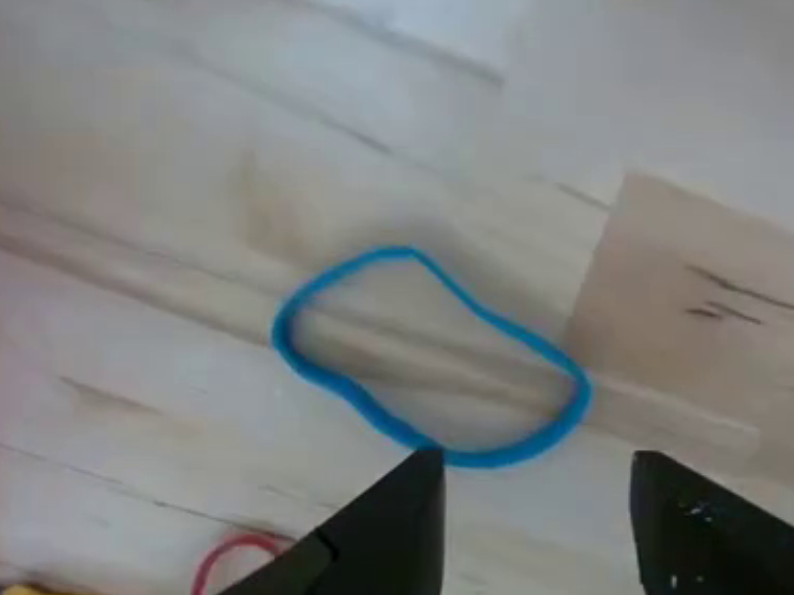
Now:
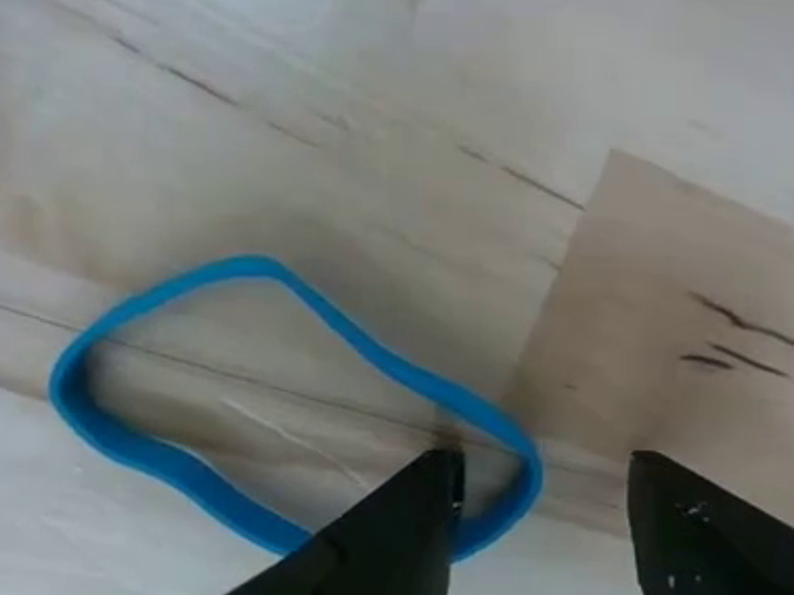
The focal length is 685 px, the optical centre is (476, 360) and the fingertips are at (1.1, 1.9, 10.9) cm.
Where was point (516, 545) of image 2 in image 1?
[570, 450]
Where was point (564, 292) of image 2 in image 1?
[600, 266]
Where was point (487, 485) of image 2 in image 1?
[549, 404]
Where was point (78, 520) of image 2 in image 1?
[280, 429]
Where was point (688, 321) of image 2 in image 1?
[688, 285]
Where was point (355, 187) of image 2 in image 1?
[464, 201]
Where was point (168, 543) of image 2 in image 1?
[339, 444]
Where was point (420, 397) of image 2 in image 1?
[505, 339]
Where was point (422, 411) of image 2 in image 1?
[508, 350]
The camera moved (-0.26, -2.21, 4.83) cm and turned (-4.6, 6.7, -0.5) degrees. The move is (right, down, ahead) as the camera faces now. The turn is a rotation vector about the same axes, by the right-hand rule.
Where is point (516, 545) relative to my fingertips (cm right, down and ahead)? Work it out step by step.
Same point in image 1: (570, 450)
Lens distortion: small
With the camera's turn undone = (570, 450) rotated by (4.6, -6.7, 0.5) degrees = (488, 394)
Parallax in y = 394 - 545 = -151 px
Pixels from centre = 394 - 360 = 34 px
Depth = (focal length × move down - pixels from centre × move ahead) / parallax = (685 × (-2.21) - 34 × 4.83) / (-151) = (-1513.85 - 164.22) / (-151) = -1678.07 / (-151) = 11.1 cm
Right of the camera = (x - centre x) × depth / focal length = (516 - 476) × 11.1 / 685 = 0.6 cm
Down from the camera = (y - centre y) × depth / focal length = (545 - 360) × 11.1 / 685 = 3.0 cm
From the fingertips = (right, down, depth) - fingertips = (0.6, 3.0, 11.1) - (1.1, 1.9, 10.9) = (-0.5, 1.1, 0.2) cm
Is that point where the fingertips would close? maybe
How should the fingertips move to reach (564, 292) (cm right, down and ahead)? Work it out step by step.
Same point in image 1: (600, 266)
Lens distortion: small
With the camera's turn undone = (600, 266) rotated by (4.6, -6.7, 0.5) degrees = (521, 212)
Parallax in y = 212 - 292 = -80 px
Pixels from centre = 212 - 360 = -148 px
Depth = (focal length × move down - pixels from centre × move ahead) / parallax = (685 × (-2.21) - (-148) × 4.83) / (-80) = (-1513.85 - (-714.84)) / (-80) = -799.01 / (-80) = 10.0 cm
Right of the camera = (x - centre x) × depth / focal length = (564 - 476) × 10.0 / 685 = 1.3 cm
Down from the camera = (y - centre y) × depth / focal length = (292 - 360) × 10.0 / 685 = -1.0 cm
From the fingertips = (right, down, depth) - fingertips = (1.3, -1.0, 10.0) - (1.1, 1.9, 10.9) = (0.2, -2.9, -0.9) cm
Is that point where the fingertips would close? no
